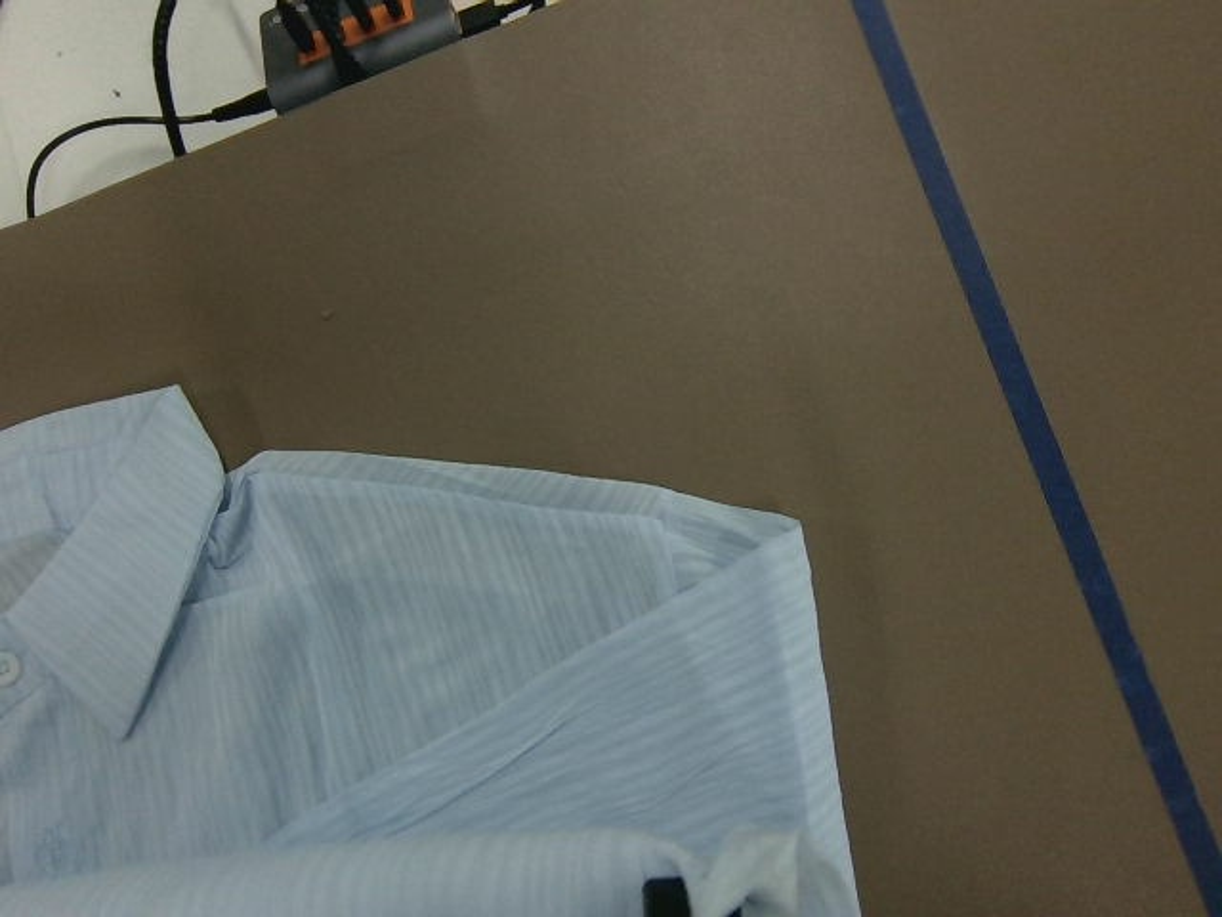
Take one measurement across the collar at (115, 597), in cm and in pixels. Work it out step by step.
True span ≈ 12.0 cm
Edge pixels: (109, 402), (121, 738)
Span in pixels = √((121 − 109)² + (738 − 402)²) = 336 px
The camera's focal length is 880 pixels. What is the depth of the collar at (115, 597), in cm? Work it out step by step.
Distance from the camera = focal length × true span ÷ span in pixels = 880 × 12.0 ÷ 336 = 31.4 cm
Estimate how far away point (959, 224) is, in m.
0.296
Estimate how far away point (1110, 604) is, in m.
0.278
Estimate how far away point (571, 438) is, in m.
0.304
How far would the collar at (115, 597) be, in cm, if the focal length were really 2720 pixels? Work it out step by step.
Distance from the camera = focal length × true span ÷ span in pixels = 2720 × 12.0 ÷ 336 = 97.1 cm
